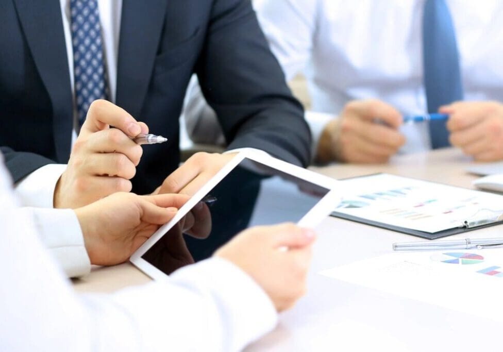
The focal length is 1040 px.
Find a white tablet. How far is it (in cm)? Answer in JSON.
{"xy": [237, 211], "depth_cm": 116.2}
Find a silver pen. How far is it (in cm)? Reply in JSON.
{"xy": [149, 139], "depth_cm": 123.1}
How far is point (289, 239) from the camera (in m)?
0.989
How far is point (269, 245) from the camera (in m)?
0.984
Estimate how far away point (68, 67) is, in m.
1.669
